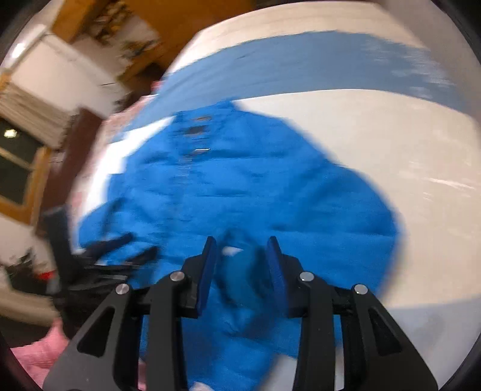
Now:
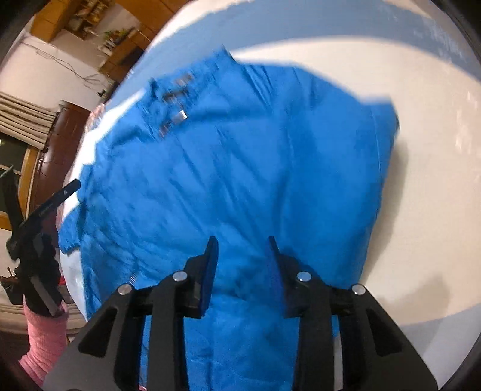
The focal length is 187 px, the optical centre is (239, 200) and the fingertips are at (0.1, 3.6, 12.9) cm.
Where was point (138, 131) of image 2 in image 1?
[165, 156]
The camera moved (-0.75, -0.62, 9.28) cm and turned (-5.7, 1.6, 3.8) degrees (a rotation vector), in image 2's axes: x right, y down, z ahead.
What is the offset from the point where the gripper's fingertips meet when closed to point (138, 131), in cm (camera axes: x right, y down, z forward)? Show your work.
In image 1: (165, 156)
Lens distortion: too large to triangulate
Depth by eye ~ 26.1 cm
Right of the camera ~ -16.7 cm
Down from the camera ~ -11.4 cm
Offset = (right, down, depth) - fingertips = (-16.7, -11.4, 26.1) - (0.1, 3.6, 12.9) = (-16.8, -15.0, 13.2) cm
Is that point where the fingertips would close? no
